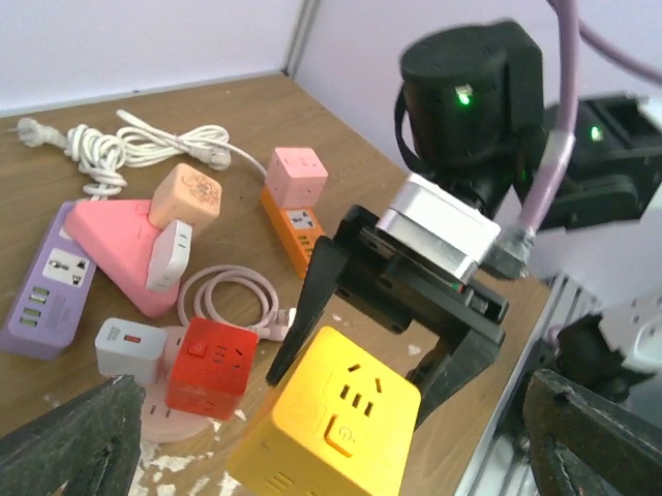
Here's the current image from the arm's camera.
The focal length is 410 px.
If the pink block located at (297,175) were put where the yellow cube adapter is and the yellow cube adapter where the pink block located at (297,175) is, would the yellow cube adapter be moving toward the camera?
A) no
B) yes
A) no
Which wording, closer to or farther from, turns 'the yellow cube adapter is ___ the lens than the white plug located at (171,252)' into a correct statement?
A) closer to
B) farther from
A) closer to
Which way would a fan aimed from the white plug at the yellow cube adapter push the air, left or right as seen by the camera?
A) left
B) right
B) right
If you cropped rows off the bottom of the photo one at a time, which of the white plug or the yellow cube adapter would disappear first?
A) the yellow cube adapter
B) the white plug
A) the yellow cube adapter
If this photo were flipped top-to-bottom, on which side of centre would the white plug be: right or left?
A) right
B) left
B) left
